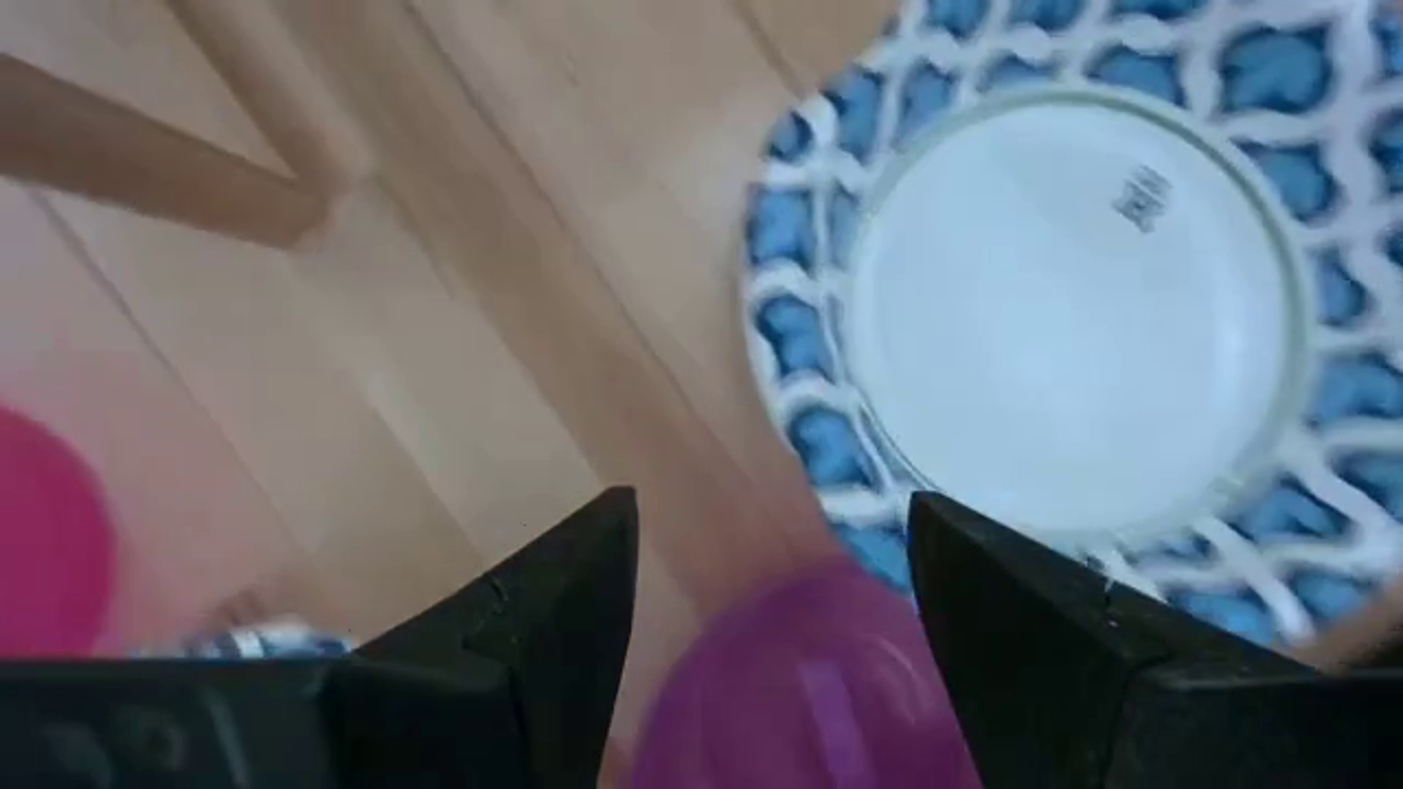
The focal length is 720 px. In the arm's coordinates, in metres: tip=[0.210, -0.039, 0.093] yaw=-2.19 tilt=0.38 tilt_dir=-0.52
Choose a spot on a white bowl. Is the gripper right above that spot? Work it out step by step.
White bowl: pixel (1064, 329)
Going straight down, the gripper lands at: (762, 468)
Offset right in the image ≈ 0.083 m
Offset up in the image ≈ 0.039 m
Image right, in the arm's axes = (cos(yaw), sin(yaw)) = (cos(-2.19), sin(-2.19)) = (-0.580, -0.814)
Image up, in the arm's axes = (-sin(yaw), cos(yaw)) = (0.814, -0.580)
Move = offset right × image right + offset up × image up = 0.083 × (-0.580, -0.814) + 0.039 × (0.814, -0.580) = (-0.016, -0.090) m
New position = tip + move = (0.210, -0.039) + (-0.016, -0.090) = (0.194, -0.129) m
Length of the move = √((-0.016)² + (-0.090)²) = 0.091 m
Lined up (within 0.02 m)? 0.091 ≥ 0.02, so no
